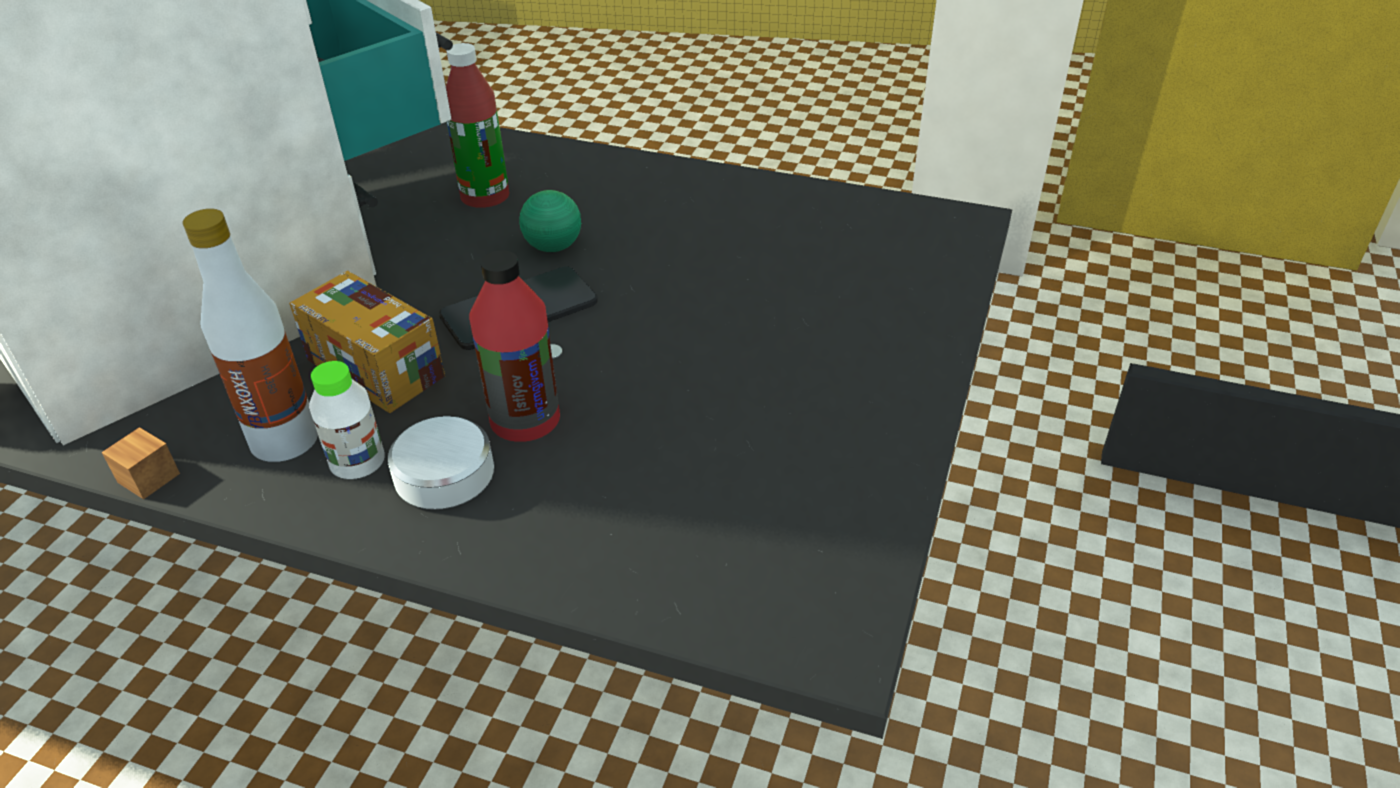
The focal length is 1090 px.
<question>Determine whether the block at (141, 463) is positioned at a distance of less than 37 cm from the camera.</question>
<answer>no</answer>
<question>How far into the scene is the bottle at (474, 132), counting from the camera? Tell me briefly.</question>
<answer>121.1 cm.</answer>
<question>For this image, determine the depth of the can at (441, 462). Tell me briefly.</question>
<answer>90.8 cm from the camera.</answer>
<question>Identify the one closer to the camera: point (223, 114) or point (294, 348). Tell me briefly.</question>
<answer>Point (223, 114).</answer>
